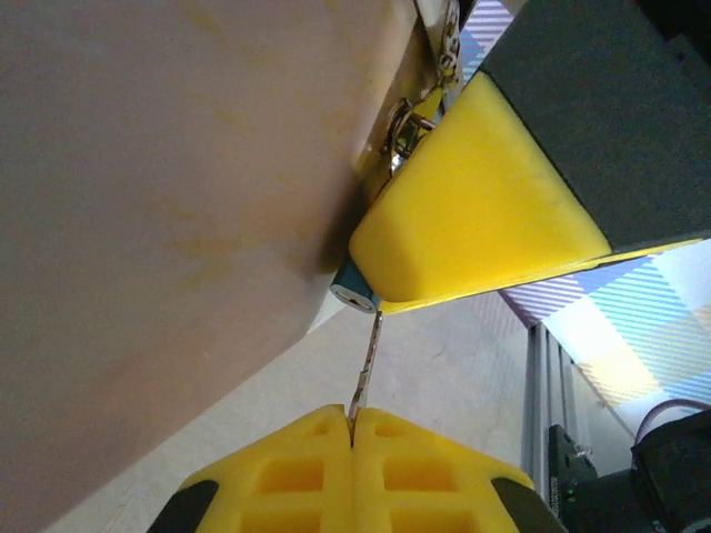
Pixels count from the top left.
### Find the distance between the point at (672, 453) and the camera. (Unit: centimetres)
32.0 cm

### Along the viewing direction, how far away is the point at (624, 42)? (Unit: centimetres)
7.5 cm

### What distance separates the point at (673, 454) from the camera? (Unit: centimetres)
31.9 cm

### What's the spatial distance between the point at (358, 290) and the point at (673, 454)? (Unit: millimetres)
359 mm

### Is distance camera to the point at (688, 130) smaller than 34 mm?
no

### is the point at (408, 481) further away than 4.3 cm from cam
yes

